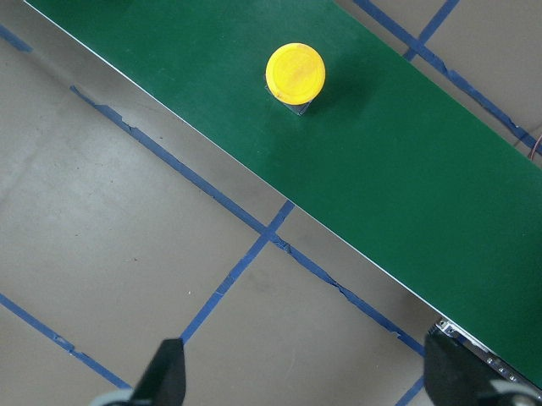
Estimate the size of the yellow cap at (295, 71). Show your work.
Real span ≈ 3.8 cm
Opposite edges: (295, 43), (295, 104)
Apparent span = 104 - 43 = 61 px
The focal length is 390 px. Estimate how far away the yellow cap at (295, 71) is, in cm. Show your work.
Depth = focal length × real span / apparent span = 390 × 3.8 / 61 = 24.3 cm
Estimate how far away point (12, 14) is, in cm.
39.1
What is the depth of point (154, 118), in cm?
40.4
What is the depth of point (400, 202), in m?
0.338
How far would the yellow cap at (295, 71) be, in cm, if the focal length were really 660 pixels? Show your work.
Depth = focal length × real span / apparent span = 660 × 3.8 / 61 = 41.1 cm
